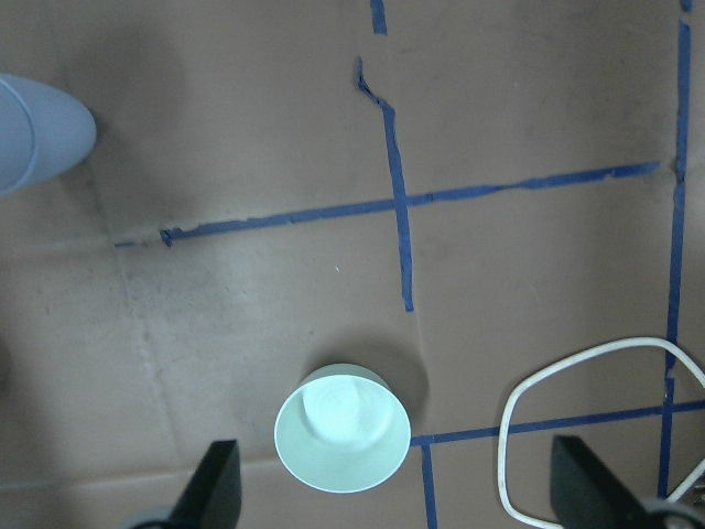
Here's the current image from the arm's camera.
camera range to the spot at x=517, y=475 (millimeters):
513
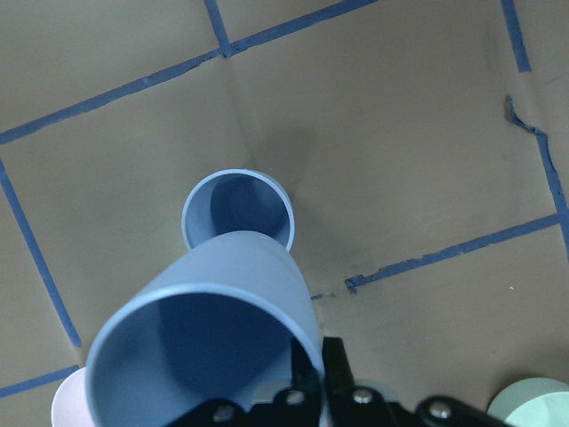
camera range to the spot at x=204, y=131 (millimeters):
377
